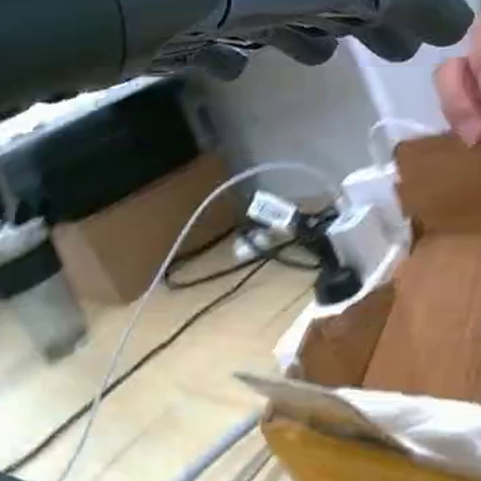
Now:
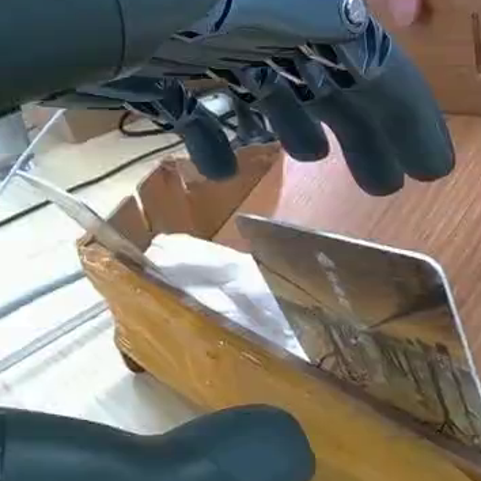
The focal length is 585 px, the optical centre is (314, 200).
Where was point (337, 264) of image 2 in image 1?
out of view
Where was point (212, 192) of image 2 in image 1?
[353, 342]
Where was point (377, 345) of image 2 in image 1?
out of view
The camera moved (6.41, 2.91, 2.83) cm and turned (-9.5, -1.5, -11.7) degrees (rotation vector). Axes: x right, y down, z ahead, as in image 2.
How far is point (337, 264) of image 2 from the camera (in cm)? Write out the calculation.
In image 1: out of view, so can't triangulate
Estimated depth: about 10.5 cm
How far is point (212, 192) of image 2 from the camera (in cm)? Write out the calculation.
In image 1: (353, 342)
Lens distortion: small
Without the rotation = (353, 342) rotated by (9.5, 1.5, 11.7) degrees = (348, 249)
Shift in x = 348 - 212 = 136 px
Pixels from centre = 348 - 314 = 34 px
Depth = (focal length * move right - pixels from centre * move ahead) / shift = (585 * 6.41 - 34 * 2.83) / 136 = (3749.85 - 96.22) / 136 = 3653.63 / 136 = 26.9 cm
